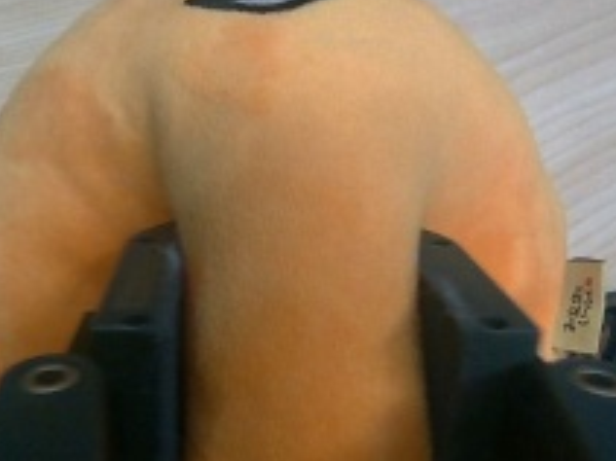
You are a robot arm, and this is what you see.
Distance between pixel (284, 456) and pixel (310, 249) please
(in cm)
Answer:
2.8 cm.
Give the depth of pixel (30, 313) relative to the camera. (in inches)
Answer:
4.0 in.
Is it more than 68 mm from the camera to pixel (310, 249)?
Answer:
Yep.
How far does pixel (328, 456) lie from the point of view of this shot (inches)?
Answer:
3.3 in.
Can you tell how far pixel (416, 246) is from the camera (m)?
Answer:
0.097 m.
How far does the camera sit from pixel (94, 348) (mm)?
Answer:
73 mm.
